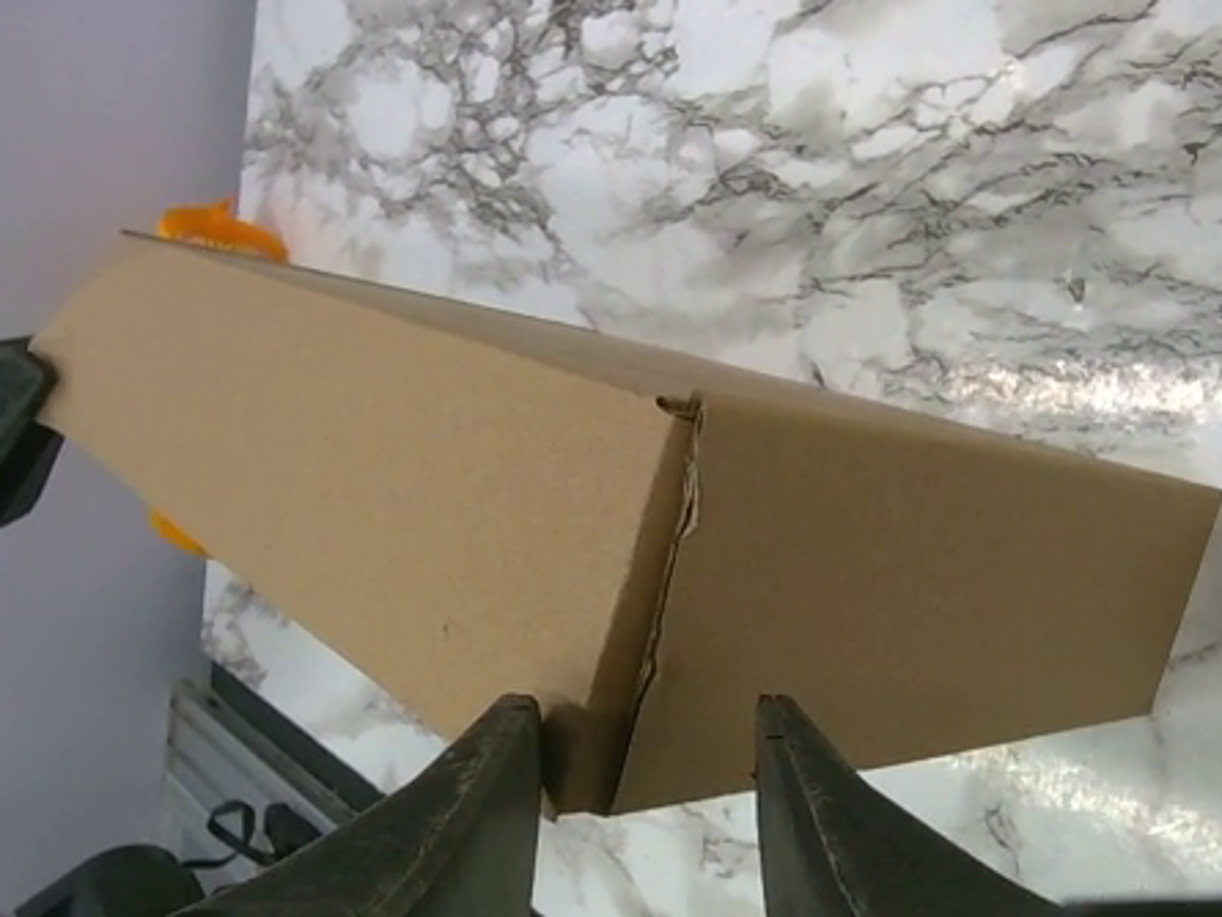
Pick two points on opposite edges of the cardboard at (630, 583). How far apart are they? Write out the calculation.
Real size ≈ 27.8 cm
Edge pixels: (89, 448), (1144, 712)
Size in the image = sqrt((1144 - 89)^2 + (712 - 448)^2) = 1088 px
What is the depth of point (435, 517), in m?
0.175
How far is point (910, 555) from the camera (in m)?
0.182
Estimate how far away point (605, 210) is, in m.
0.437
